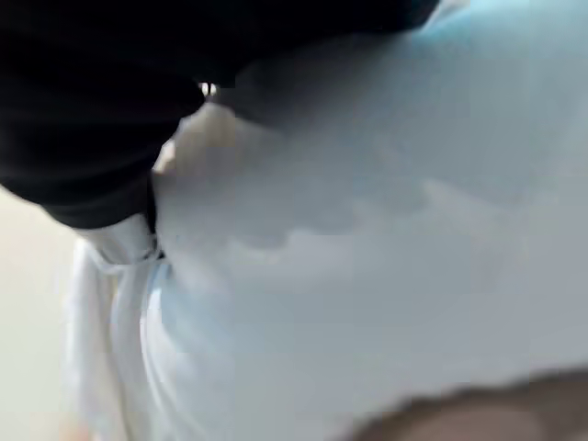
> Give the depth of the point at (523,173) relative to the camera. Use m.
0.066 metres
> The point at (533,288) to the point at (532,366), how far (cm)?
1.7 centimetres
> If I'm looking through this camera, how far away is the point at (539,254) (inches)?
2.5 inches
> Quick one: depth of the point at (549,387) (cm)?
6.2 centimetres
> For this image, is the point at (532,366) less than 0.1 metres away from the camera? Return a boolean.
true
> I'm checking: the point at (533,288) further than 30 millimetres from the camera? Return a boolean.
true
